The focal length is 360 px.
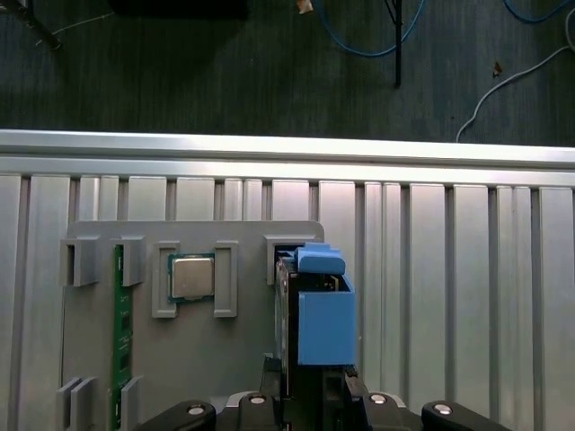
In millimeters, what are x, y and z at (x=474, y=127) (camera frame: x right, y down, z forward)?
(621, -304, 1170)

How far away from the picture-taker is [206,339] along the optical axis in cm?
28.2

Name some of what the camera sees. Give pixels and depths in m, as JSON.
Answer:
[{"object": "disk", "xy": [324, 329], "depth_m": 0.123}, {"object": "processor chip", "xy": [192, 276], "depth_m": 0.274}, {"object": "green memory stick", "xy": [118, 332], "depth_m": 0.257}]

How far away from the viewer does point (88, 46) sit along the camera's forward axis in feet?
3.648

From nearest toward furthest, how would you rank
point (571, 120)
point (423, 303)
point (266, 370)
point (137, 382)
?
point (266, 370), point (137, 382), point (423, 303), point (571, 120)

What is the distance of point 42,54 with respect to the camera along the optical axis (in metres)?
1.107

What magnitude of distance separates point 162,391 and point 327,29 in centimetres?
117.8

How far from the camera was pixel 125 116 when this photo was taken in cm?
110.5

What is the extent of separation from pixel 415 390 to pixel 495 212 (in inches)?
6.68

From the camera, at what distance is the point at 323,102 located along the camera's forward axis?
1.138 metres

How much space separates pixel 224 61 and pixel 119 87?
340 millimetres

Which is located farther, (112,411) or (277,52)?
(277,52)

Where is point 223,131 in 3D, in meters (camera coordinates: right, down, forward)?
(-0.202, -0.277, 1.116)

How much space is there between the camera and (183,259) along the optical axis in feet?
0.898

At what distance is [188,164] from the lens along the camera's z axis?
0.296 metres

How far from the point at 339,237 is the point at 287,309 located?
175 millimetres

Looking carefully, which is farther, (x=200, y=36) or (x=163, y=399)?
(x=200, y=36)

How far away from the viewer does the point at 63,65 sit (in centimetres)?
110.7
